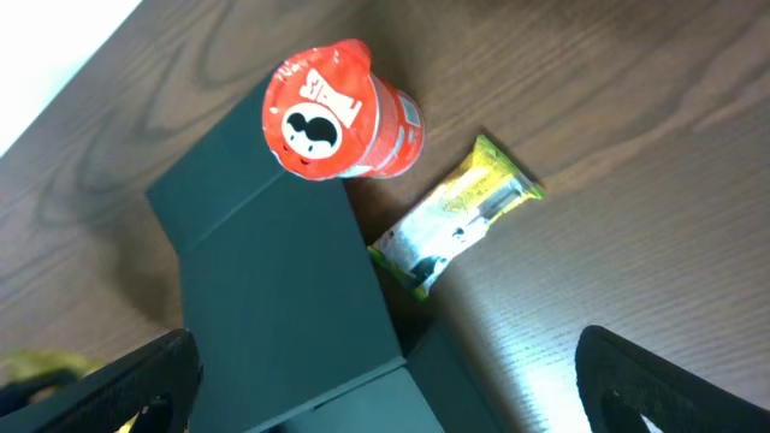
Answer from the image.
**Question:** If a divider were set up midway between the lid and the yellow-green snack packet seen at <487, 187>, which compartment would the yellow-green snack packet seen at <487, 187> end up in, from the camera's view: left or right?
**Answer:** right

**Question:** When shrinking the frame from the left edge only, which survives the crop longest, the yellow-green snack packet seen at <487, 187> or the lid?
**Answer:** the yellow-green snack packet

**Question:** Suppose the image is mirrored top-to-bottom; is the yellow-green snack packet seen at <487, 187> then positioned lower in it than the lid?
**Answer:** no

